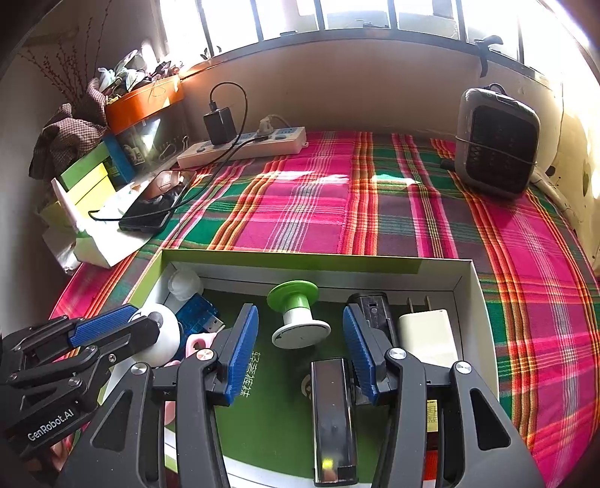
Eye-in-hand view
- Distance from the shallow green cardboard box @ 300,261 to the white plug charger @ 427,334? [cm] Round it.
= 9
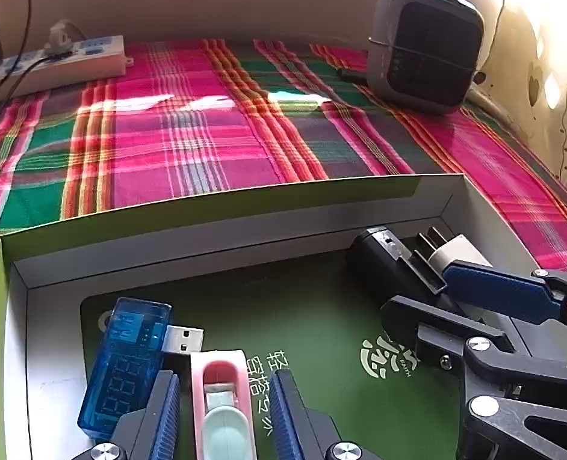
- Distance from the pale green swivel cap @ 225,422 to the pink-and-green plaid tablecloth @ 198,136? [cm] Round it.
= 19
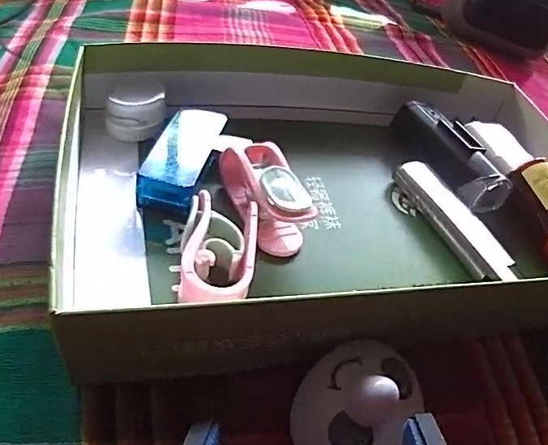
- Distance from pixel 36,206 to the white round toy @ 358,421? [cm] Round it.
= 14
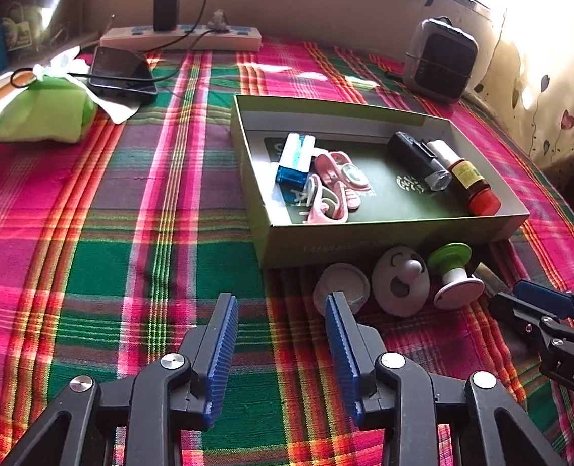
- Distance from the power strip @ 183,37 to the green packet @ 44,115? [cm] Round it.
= 27
